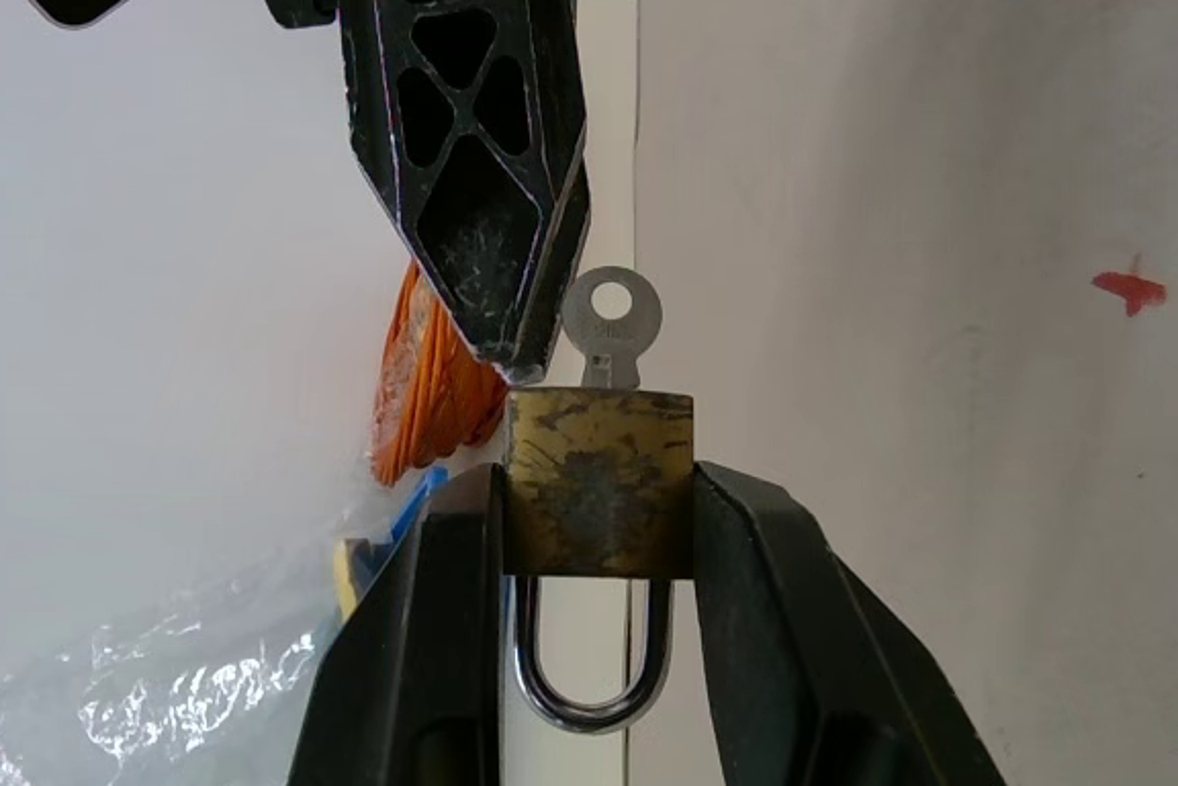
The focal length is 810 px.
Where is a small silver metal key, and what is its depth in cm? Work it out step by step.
Pixel: (614, 344)
Edge pixels: (611, 267), (611, 387)
Size in pixels = 387 - 267 = 120 px
Physical size: about 1.5 cm
Distance = focal length * physical size / size in pixels = 810 * 1.5 / 120 = 10.1 cm
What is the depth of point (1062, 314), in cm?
17.0
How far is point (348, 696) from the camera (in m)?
0.065
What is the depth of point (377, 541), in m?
0.578
